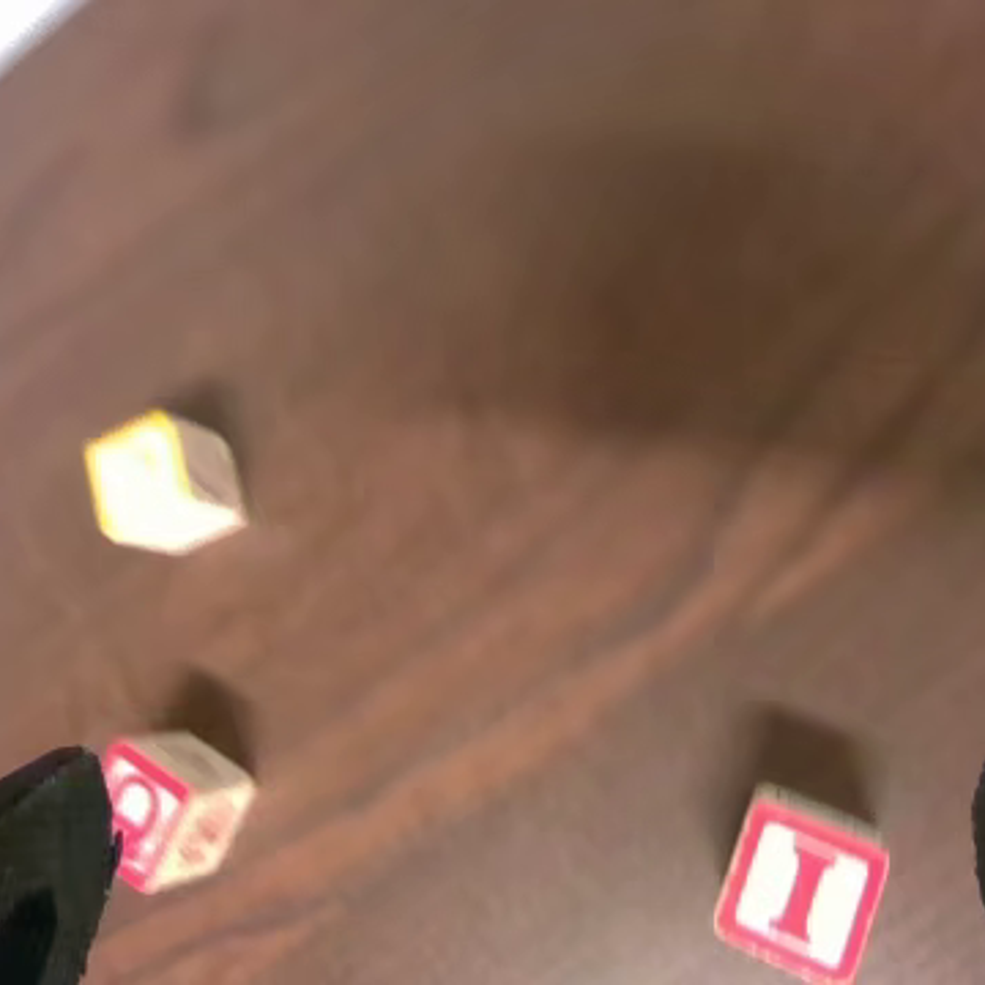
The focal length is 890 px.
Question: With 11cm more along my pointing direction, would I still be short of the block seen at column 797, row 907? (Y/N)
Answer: N

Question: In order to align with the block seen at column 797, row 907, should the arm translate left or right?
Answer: right

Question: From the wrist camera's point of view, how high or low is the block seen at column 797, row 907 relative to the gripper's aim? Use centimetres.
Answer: 8.8cm down

